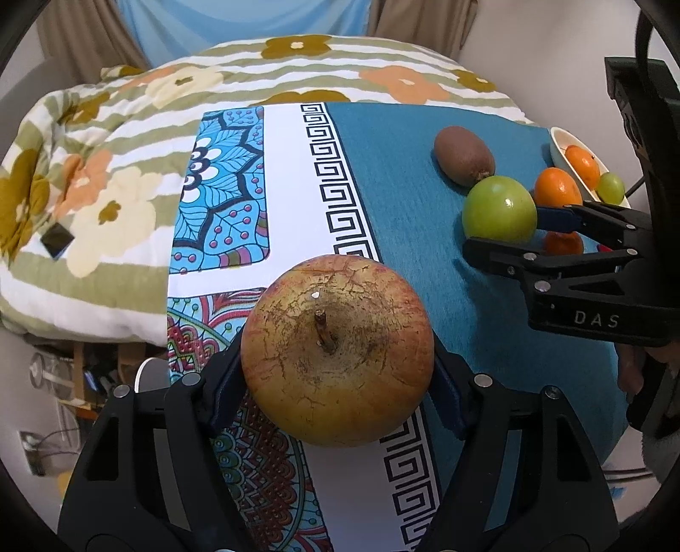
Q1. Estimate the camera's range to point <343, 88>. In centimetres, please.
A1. Depth: 58.5 cm.

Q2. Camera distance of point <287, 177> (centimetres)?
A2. The depth is 18.0 cm.

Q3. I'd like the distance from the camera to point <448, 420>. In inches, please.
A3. Looks like 2.6 in.

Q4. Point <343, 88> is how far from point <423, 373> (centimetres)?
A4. It comes to 70.7 cm.

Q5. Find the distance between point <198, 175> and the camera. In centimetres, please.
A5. I'd say 17.4 cm.

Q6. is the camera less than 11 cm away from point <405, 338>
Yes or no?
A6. yes

